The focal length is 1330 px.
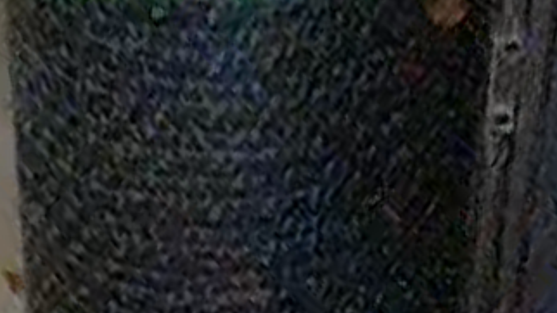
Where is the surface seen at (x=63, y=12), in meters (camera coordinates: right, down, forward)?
(-0.097, -0.064, 0.601)

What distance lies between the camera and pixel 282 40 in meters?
0.576

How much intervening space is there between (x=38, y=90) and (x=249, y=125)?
0.119 metres

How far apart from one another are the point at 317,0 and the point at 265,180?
0.285 ft

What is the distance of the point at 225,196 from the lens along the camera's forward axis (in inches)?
23.69

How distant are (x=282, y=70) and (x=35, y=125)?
14.8cm

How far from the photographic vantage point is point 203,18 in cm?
56.5

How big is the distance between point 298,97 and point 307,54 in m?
0.021

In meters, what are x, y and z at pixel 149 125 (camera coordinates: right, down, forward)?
(-0.057, -0.014, 0.594)

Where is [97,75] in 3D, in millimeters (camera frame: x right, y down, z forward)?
(-81, -36, 598)

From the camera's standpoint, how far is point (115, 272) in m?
0.636

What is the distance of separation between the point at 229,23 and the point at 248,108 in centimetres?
4.2

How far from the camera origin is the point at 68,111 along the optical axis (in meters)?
0.626

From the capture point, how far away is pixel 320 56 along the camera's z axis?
0.589m

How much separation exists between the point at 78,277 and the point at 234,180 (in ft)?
0.366

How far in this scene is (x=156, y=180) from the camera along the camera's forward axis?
604 millimetres

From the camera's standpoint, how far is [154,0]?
0.567 m

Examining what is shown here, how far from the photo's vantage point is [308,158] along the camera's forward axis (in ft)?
2.007
